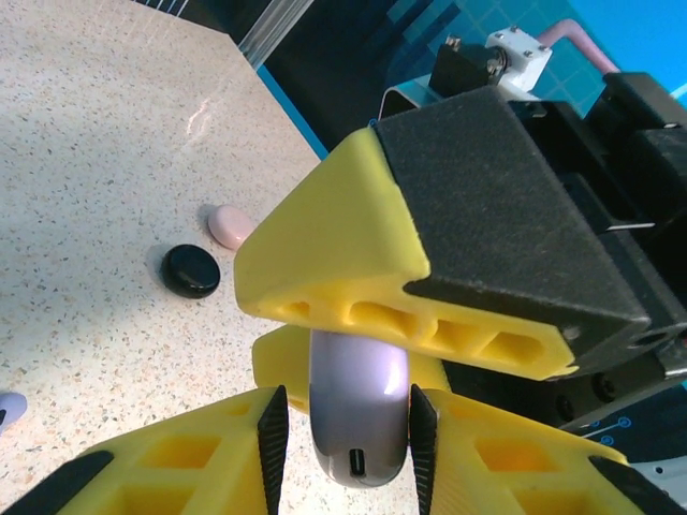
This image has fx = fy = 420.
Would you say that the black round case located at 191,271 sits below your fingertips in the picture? no
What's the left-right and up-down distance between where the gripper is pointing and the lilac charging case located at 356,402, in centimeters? right: 0.2; up: 0.8
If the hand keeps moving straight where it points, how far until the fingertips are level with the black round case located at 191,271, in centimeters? 22.4
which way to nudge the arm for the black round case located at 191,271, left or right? left
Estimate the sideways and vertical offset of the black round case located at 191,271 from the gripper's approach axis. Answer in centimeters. left: 12.8; down: 9.1
